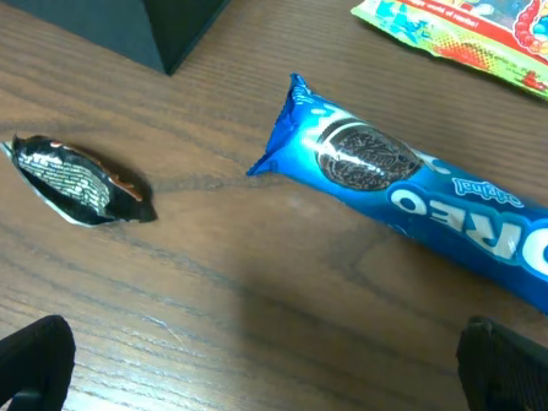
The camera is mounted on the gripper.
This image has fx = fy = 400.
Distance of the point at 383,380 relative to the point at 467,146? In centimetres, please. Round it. Estimated: 14 cm.
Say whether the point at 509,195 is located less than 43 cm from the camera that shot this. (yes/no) yes
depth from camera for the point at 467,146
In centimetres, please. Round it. 23 cm.
